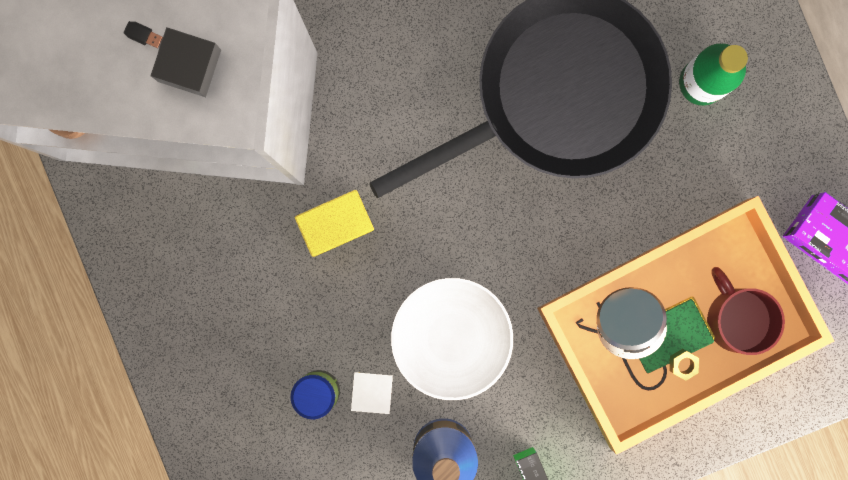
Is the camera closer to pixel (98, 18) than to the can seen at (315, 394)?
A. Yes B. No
A
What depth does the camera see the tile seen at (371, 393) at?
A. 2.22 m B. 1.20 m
A
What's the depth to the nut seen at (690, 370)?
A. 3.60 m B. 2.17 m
B
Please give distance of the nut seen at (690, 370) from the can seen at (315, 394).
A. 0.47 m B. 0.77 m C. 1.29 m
A
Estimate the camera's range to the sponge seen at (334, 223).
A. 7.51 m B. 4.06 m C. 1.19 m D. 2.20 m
D
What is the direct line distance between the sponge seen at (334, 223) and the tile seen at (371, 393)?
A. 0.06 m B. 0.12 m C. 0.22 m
C
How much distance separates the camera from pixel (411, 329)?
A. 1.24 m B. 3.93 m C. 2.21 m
C
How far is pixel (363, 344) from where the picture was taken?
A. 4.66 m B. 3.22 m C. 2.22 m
C
